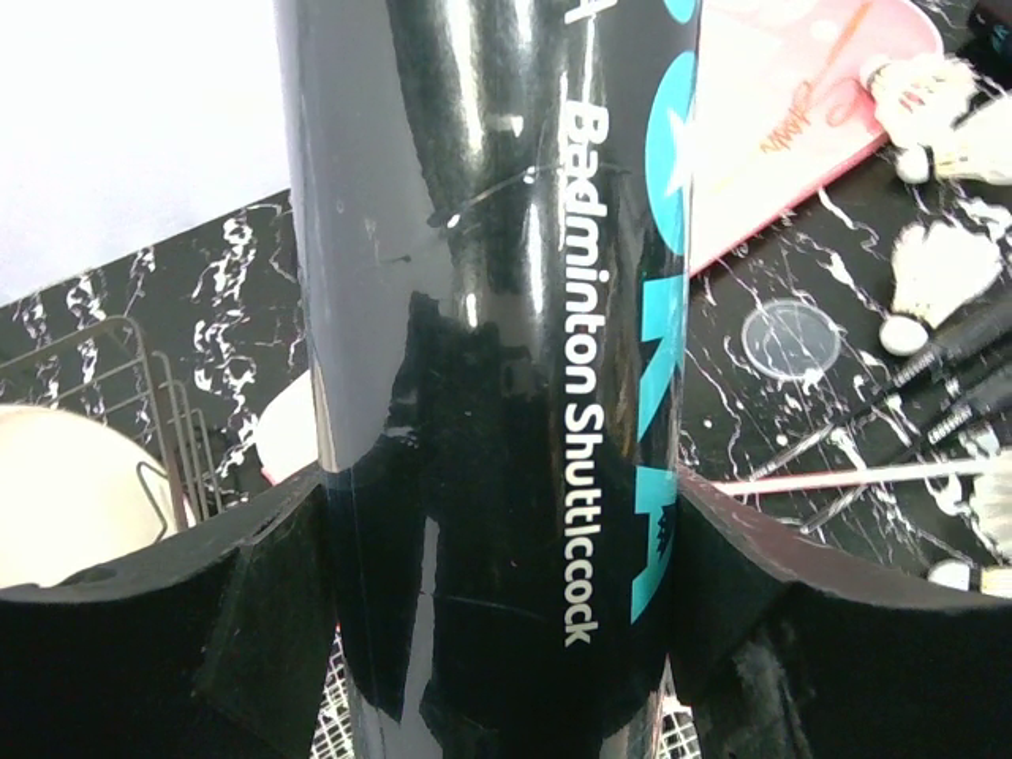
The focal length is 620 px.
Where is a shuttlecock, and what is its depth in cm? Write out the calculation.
Pixel: (946, 264)
Edge pixels: (895, 246), (953, 310)
Apparent span = √((953 - 895)² + (310 - 246)²) = 86 px
True span ≈ 5.8 cm
Distance from the camera = focal length · true span / apparent span = 620 · 5.8 / 86 = 41.8 cm
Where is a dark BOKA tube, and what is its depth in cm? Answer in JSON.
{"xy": [490, 193], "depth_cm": 8.0}
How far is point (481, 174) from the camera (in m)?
0.080
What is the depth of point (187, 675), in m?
0.071
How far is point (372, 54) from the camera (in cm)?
7.8
